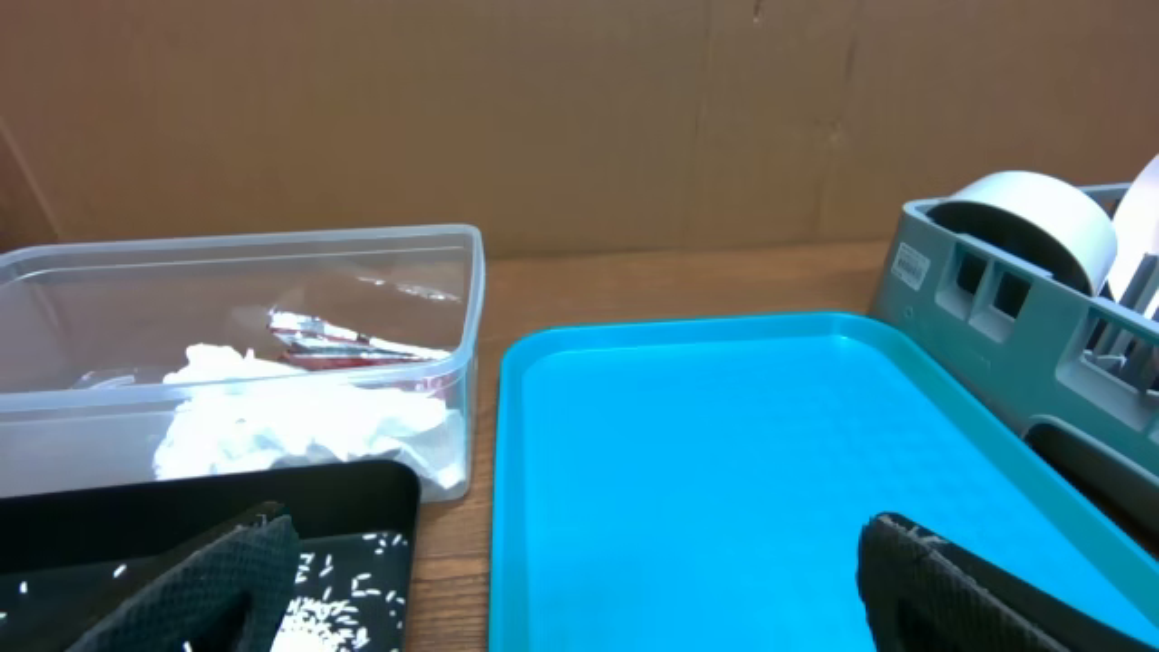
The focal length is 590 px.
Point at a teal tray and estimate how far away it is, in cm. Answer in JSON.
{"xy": [707, 435], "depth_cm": 36.9}
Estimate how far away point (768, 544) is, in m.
0.297
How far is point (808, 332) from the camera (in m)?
0.469
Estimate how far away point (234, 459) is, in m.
0.278
